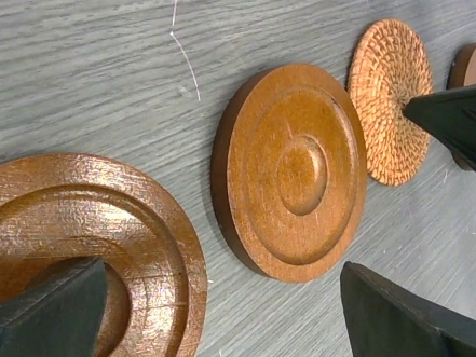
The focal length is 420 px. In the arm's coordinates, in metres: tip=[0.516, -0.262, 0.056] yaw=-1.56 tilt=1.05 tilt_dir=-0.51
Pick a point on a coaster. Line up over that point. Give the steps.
Coaster: at (288, 178)
Spot straight below the gripper: (184, 260)
Error right in the image: about 0.067 m
Error up in the image: about 0.035 m
Image right, in the arm's axes = (cos(yaw), sin(yaw)) = (cos(-1.56), sin(-1.56)) = (0.011, -1.000)
Image up, in the arm's axes = (-sin(yaw), cos(yaw)) = (1.000, 0.011)
Move = error right * image right + error up * image up = 0.067 * (0.011, -1.000) + 0.035 * (1.000, 0.011) = (0.036, -0.067) m
Target = tip + move = (0.516, -0.262) + (0.036, -0.067) = (0.552, -0.329) m
Length of the move = sqrt(0.036^2 + (-0.067)^2) = 0.076 m
Lined up to begin with (within 0.02 m)? 0.076 >= 0.02, so no
